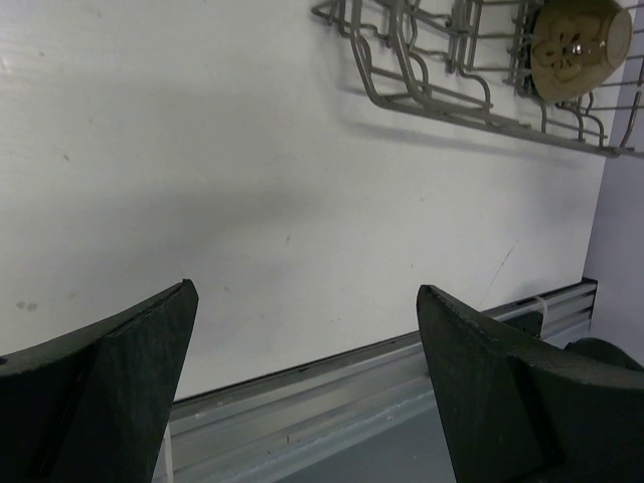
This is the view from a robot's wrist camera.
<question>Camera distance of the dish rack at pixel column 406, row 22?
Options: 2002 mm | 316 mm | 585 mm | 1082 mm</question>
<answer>316 mm</answer>
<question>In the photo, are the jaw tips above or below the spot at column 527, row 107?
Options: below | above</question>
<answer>below</answer>
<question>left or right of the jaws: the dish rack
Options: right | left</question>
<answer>right</answer>
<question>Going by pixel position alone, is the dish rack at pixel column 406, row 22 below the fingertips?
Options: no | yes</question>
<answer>no</answer>
